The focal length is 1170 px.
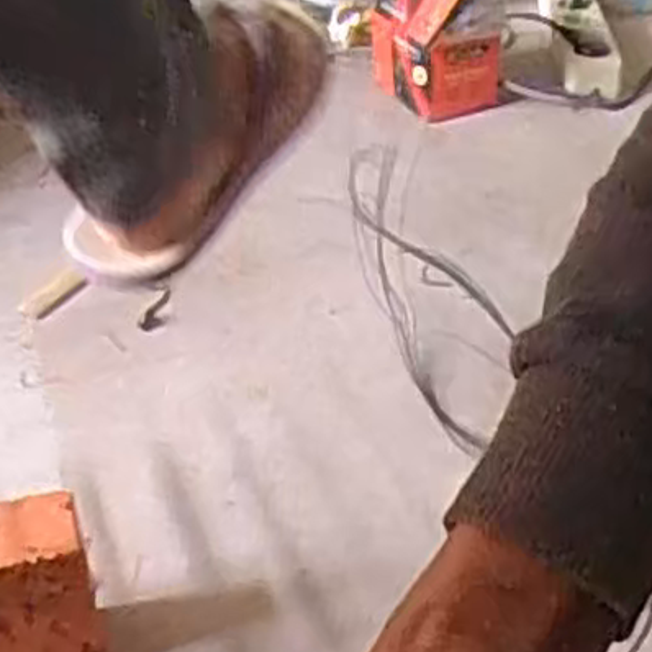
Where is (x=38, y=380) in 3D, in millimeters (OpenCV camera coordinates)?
(-211, 40, 864)

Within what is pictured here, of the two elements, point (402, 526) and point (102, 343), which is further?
point (102, 343)

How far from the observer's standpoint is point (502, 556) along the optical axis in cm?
29.7

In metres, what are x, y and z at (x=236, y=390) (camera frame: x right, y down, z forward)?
(-0.065, 0.047, 0.854)

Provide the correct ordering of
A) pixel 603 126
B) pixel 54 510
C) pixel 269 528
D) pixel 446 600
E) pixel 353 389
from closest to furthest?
1. pixel 446 600
2. pixel 54 510
3. pixel 269 528
4. pixel 353 389
5. pixel 603 126

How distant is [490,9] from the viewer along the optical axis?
1155 millimetres

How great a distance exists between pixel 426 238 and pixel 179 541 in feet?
1.244

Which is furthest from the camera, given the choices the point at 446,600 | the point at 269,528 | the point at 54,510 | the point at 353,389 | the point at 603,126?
the point at 603,126

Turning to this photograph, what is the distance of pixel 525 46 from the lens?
1.276m

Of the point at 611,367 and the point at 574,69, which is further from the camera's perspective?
the point at 574,69

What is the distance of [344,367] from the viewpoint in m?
0.864

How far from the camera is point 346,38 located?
1304 millimetres

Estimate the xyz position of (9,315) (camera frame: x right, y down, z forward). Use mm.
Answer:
(-254, -9, 940)

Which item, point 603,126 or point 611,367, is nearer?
point 611,367

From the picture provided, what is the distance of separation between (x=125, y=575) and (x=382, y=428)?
0.206 metres

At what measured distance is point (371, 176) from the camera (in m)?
1.041

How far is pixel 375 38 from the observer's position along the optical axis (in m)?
1.218

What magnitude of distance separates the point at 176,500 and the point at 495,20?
63.7 cm

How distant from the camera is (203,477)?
784 mm

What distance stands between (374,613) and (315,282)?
13.19 inches

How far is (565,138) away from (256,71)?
0.518 metres

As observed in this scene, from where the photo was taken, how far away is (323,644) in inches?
26.09

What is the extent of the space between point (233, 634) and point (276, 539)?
0.070 metres
